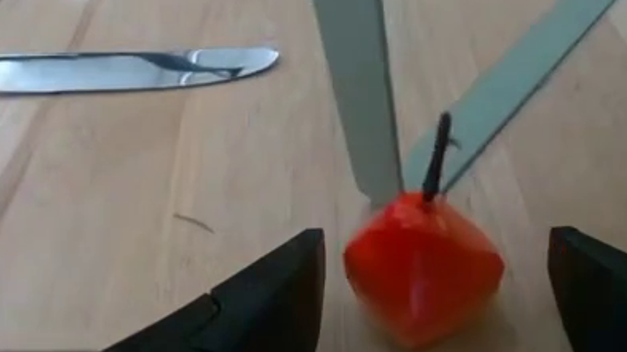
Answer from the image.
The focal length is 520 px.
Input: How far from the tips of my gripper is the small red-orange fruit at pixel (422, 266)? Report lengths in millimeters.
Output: 20 mm
